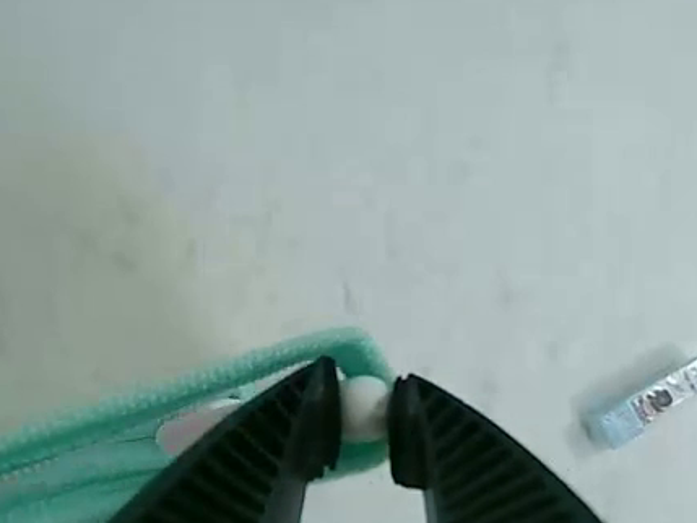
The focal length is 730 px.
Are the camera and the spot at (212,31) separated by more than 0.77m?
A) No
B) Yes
A)
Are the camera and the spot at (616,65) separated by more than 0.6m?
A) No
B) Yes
A)
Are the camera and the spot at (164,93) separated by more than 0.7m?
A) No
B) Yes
A)
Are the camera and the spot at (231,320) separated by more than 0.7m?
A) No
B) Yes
A)
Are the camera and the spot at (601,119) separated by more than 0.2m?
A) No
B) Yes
B)
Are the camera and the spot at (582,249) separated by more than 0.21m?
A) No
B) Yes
B)
